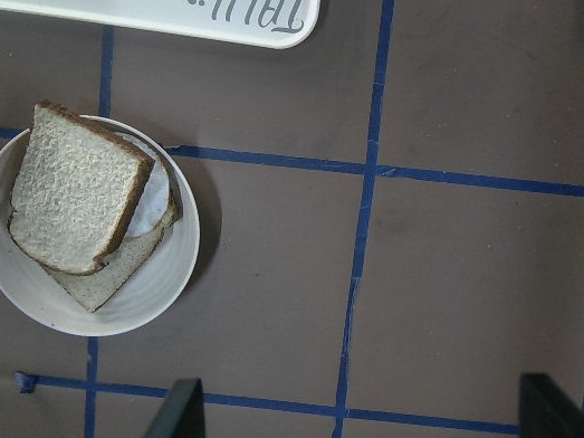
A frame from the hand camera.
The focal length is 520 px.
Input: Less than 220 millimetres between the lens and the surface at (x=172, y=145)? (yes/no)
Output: No.
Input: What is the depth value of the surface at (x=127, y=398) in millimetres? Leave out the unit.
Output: 532
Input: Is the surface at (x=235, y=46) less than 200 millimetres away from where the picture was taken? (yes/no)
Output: No.
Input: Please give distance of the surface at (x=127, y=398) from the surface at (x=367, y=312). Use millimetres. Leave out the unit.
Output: 254
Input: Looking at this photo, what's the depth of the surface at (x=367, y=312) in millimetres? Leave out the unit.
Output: 500
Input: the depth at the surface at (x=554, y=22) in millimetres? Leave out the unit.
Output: 440
